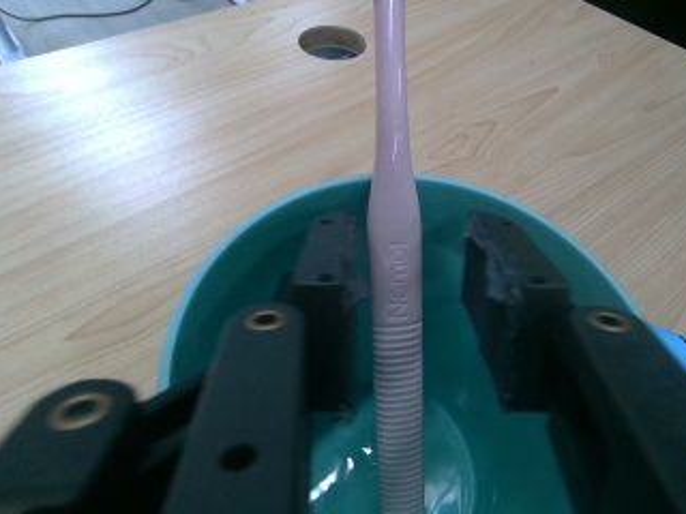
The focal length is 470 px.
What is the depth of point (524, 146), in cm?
28.3
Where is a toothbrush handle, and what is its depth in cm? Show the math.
Location: (395, 266)
Endpoints: (370, 257), (421, 256)
Size in the image = √((421 − 370)² + (257 − 256)²) = 51 px
Actual size ≈ 1.1 cm
Depth = focal length × actual size / size in the image = 470 × 1.1 / 51 = 10.1 cm
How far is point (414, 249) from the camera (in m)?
0.096
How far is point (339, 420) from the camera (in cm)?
16.6
